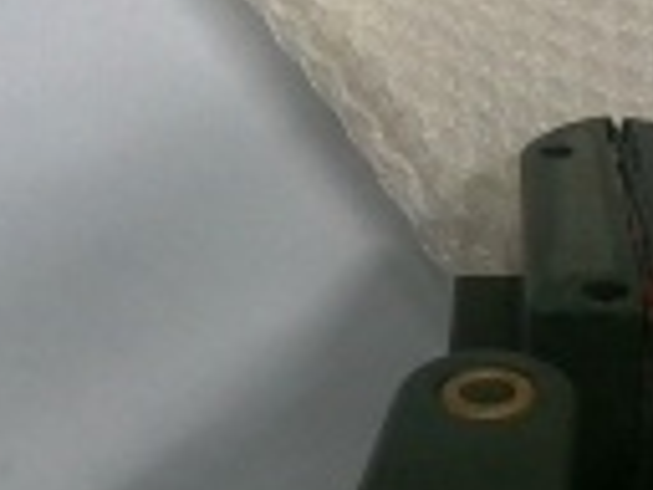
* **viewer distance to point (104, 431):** 4 inches
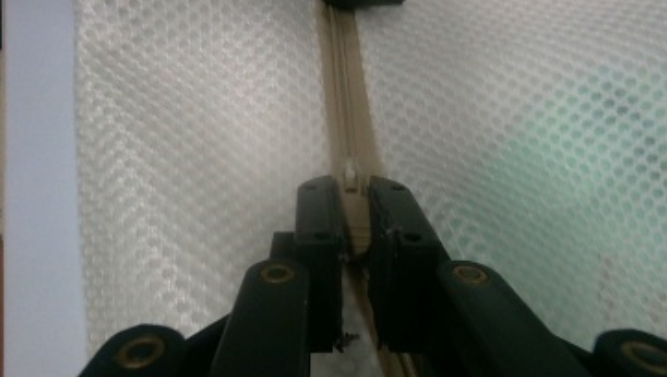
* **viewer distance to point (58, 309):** 4 inches
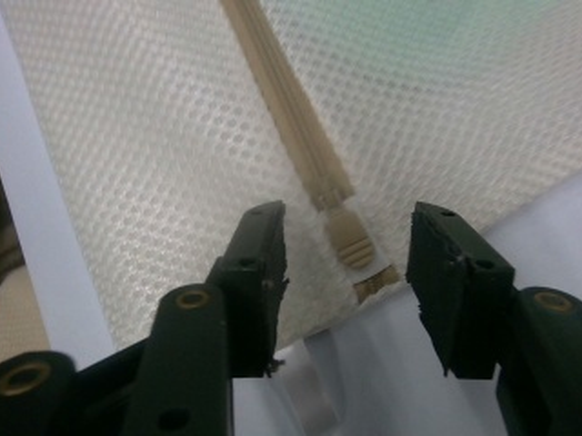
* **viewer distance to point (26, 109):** 6 inches
